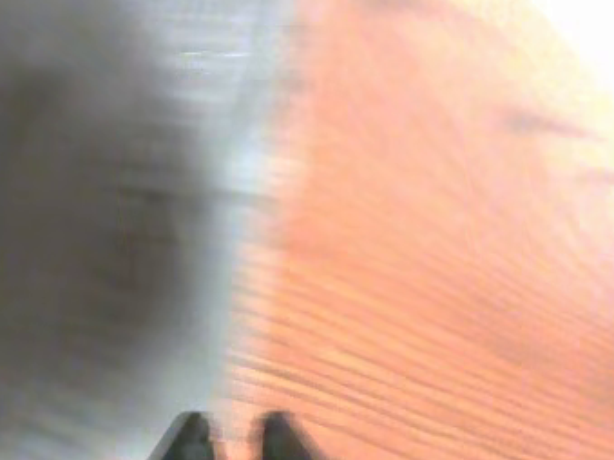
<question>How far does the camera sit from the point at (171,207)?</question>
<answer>17.3 centimetres</answer>
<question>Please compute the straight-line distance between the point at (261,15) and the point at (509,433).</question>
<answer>23.1 centimetres</answer>
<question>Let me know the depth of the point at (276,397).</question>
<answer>19.5 centimetres</answer>
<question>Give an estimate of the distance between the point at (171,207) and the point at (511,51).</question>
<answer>24.5 centimetres</answer>
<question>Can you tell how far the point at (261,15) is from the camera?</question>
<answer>20.6 centimetres</answer>
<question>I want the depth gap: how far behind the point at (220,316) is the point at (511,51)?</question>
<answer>15.9 centimetres</answer>
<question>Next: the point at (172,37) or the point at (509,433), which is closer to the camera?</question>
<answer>the point at (172,37)</answer>
